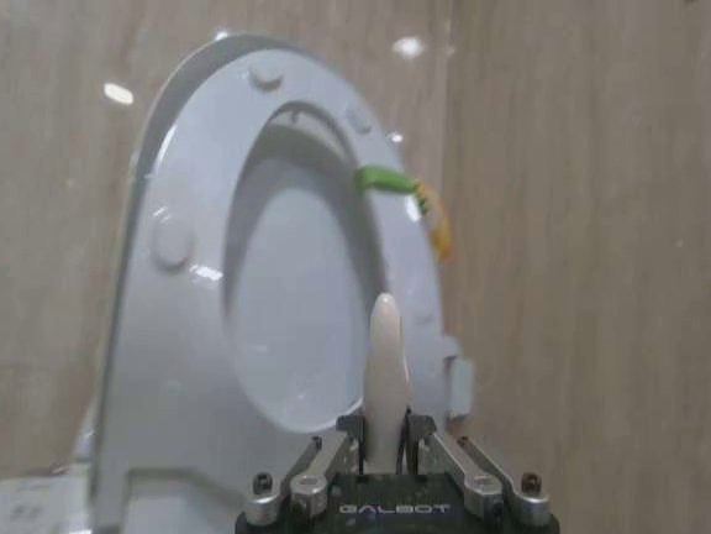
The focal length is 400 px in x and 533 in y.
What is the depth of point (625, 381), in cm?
62.2
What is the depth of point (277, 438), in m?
0.420
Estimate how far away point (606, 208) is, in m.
0.679
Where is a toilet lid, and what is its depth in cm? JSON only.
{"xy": [196, 407], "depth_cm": 38.2}
